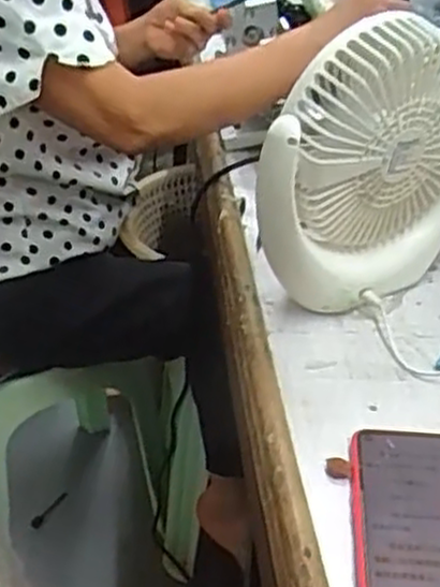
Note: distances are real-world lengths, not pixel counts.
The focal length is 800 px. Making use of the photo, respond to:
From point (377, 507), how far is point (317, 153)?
248 millimetres

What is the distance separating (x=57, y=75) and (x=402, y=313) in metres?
0.371

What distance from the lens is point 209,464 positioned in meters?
1.014

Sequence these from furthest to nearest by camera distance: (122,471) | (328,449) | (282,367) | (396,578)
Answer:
(122,471)
(282,367)
(328,449)
(396,578)

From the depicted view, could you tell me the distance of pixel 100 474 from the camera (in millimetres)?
1481

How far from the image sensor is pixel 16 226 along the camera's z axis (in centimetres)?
91.4

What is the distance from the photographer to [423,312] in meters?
0.659

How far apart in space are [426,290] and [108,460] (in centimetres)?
95.9

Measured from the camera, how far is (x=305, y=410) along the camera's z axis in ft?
1.800

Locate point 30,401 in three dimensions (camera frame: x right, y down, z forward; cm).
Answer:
(-24.4, 14.1, 103.6)

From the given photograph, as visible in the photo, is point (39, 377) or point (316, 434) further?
point (39, 377)

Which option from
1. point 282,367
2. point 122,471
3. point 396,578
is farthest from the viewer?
point 122,471

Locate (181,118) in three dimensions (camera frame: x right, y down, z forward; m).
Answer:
(-0.034, -0.157, 0.750)

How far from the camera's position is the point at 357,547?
1.445 ft

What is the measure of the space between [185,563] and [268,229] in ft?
2.504

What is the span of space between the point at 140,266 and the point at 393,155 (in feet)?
1.435

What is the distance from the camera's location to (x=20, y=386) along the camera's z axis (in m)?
1.027

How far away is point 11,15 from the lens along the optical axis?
72.7cm

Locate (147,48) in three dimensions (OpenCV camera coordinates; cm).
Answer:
(-8.9, -30.2, 104.3)

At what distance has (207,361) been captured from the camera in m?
0.925

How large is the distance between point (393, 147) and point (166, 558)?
86.5cm

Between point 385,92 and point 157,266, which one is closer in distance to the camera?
point 385,92
